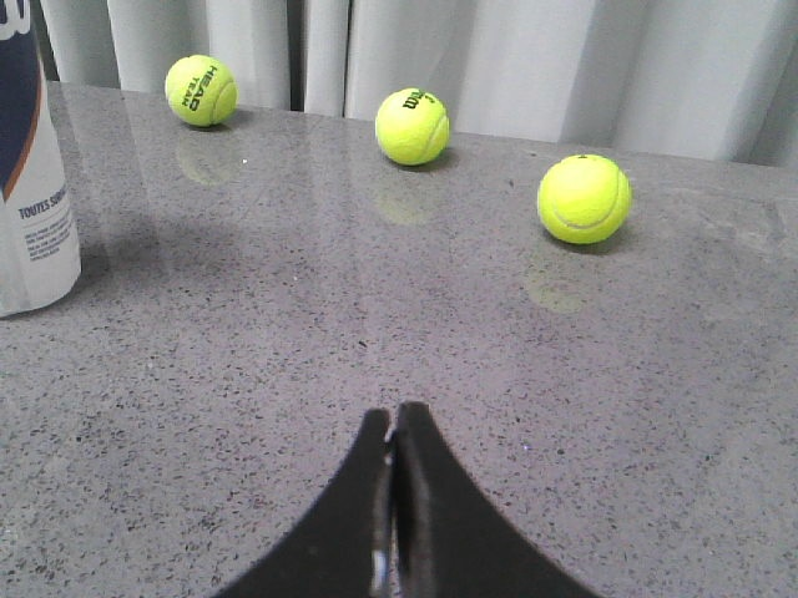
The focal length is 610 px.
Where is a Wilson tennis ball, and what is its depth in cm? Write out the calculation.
Location: (582, 192)
Edges: (538, 199), (631, 199)
Size in the image = 631 − 538 = 93 px
Actual size ≈ 6.6 cm
Distance = focal length × actual size ÷ size in the image = 610 × 6.6 ÷ 93 = 43.3 cm
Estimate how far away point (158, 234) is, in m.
0.450
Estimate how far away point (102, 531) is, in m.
0.258
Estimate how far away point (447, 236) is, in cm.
47.7
